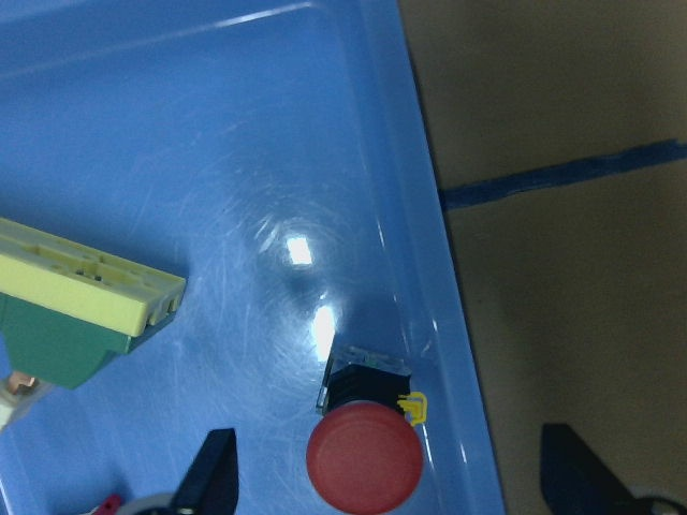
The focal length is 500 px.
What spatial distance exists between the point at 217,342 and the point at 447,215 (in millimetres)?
123

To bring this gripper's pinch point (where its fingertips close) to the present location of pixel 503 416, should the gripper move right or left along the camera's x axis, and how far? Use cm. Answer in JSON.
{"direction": "right", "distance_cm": 6.3}

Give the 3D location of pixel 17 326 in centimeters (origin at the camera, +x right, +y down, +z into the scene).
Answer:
(-12.8, 2.6, 19.4)

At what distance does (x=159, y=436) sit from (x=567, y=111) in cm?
24.4

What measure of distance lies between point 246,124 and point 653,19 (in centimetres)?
18.4

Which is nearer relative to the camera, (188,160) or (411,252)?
(411,252)

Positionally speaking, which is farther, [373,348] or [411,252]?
[373,348]

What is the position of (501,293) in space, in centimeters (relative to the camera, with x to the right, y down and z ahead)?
(7.2, 1.6, 23.1)

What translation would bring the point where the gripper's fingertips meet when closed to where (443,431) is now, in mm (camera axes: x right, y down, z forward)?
(31, 19, 60)

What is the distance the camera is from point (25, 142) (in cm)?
22.8

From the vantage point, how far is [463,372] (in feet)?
0.673

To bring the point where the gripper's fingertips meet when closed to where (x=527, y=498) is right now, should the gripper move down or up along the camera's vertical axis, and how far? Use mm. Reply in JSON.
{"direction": "down", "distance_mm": 59}

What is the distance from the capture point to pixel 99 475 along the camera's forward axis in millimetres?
246

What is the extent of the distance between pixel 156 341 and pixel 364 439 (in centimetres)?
12.6

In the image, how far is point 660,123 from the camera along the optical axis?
220mm

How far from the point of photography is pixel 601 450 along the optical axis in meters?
0.239

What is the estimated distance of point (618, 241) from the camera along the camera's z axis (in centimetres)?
22.7

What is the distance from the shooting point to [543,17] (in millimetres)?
216

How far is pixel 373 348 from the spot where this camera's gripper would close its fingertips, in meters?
0.076

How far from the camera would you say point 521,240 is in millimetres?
228

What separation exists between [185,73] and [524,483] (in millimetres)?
250

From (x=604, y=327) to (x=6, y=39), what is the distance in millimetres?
290

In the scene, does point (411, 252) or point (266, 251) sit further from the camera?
point (266, 251)

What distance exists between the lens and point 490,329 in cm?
23.3

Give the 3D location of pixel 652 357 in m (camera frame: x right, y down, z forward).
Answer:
(0.143, 0.046, 0.233)
